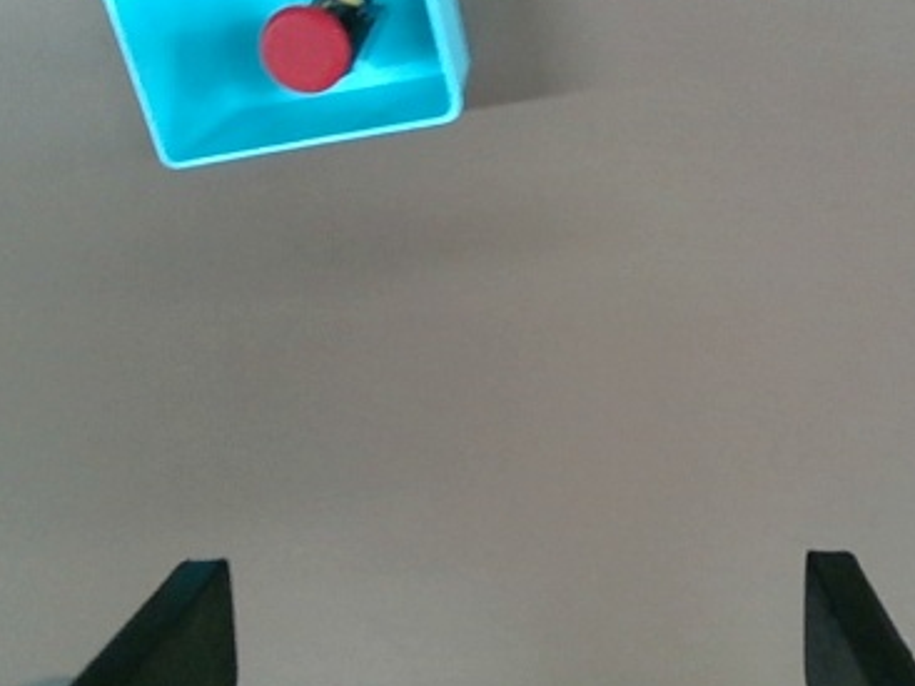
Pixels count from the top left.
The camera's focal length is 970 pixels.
The red button — how wide is it in reality? (Unit: cm) No need to be exact. -> 4 centimetres.
